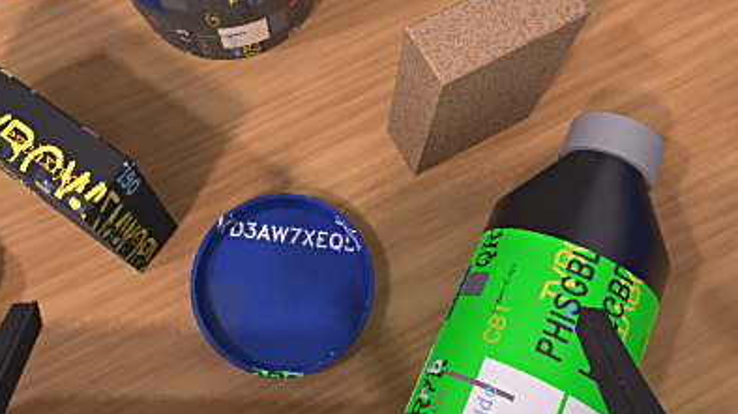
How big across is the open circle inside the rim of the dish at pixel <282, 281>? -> approximately 5.7 cm
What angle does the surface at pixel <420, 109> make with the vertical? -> approximately 0 degrees
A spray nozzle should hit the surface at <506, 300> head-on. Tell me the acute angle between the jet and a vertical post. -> approximately 36 degrees
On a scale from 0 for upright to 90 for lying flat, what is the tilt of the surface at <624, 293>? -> approximately 64 degrees
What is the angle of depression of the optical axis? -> approximately 73 degrees
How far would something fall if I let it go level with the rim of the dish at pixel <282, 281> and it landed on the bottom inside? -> approximately 0.7 cm
